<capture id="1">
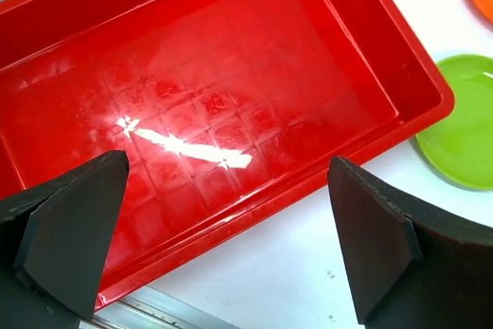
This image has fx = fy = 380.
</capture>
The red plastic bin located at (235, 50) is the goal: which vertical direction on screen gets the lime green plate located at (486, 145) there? up
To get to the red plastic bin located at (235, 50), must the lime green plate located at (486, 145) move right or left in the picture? left
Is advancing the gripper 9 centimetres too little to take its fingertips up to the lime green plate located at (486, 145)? yep
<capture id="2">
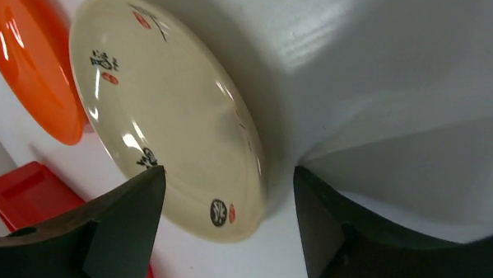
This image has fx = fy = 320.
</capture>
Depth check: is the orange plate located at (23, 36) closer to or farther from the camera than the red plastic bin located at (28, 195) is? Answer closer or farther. closer
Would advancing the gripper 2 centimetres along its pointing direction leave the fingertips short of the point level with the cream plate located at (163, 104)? yep
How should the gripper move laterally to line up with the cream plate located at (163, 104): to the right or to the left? left
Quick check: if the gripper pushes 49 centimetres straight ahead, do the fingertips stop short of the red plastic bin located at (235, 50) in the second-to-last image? nope
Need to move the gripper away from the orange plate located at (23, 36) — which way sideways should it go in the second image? right
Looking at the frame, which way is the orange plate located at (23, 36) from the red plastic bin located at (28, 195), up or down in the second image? up
